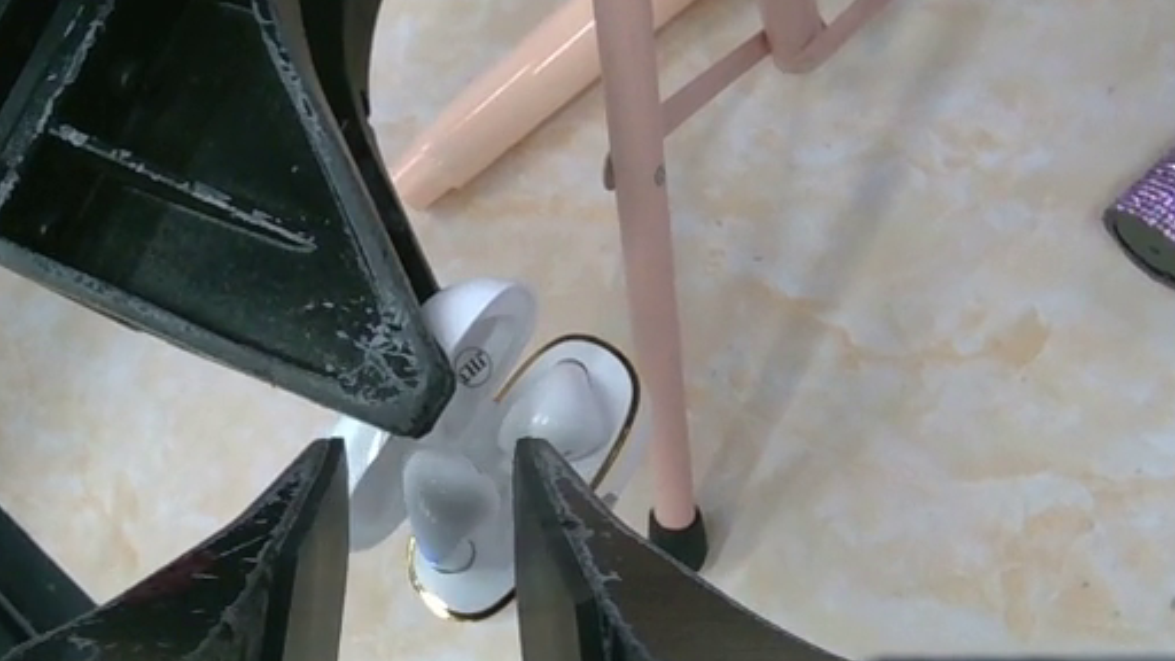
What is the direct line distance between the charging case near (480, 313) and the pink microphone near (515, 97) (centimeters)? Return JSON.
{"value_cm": 27.6}
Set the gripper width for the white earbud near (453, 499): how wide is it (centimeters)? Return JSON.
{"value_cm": 1.4}
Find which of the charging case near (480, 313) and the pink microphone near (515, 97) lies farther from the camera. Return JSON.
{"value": "pink microphone"}
